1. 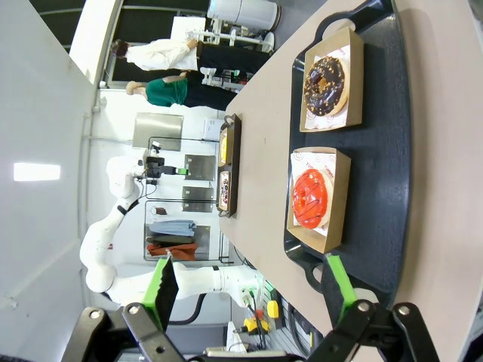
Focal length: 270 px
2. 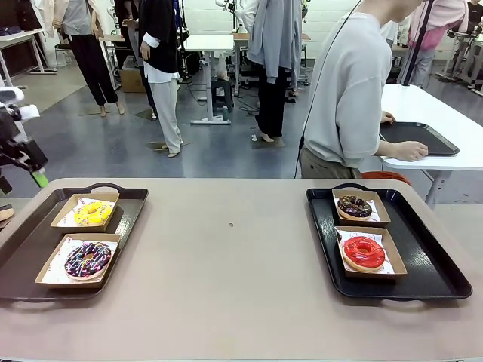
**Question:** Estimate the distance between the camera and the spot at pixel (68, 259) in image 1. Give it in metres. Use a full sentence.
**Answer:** Looking through the camera, the spot at pixel (68, 259) in image 1 is about 3.26 m away.

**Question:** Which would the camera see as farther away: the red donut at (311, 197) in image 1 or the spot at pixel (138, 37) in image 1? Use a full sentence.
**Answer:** When the red donut at (311, 197) in image 1 and the spot at pixel (138, 37) in image 1 are compared by camera distance, the farther is the spot at pixel (138, 37) in image 1.

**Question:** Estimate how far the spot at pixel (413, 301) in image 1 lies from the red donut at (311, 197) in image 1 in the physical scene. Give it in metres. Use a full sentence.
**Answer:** Between the red donut at (311, 197) in image 1 and the spot at pixel (413, 301) in image 1, the distance is 0.21 m.

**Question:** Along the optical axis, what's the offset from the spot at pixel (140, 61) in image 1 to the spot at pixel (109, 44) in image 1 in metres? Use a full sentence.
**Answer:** Seen from the camera, the spot at pixel (109, 44) in image 1 lies further off than the spot at pixel (140, 61) in image 1 by about 1.57 m.

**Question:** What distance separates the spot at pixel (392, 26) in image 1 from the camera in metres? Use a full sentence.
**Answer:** The image puts the spot at pixel (392, 26) in image 1 at a depth of 0.27 m.

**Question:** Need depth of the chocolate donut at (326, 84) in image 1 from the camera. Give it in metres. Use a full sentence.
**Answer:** By my estimate, the chocolate donut at (326, 84) in image 1 is 0.36 m from the camera.

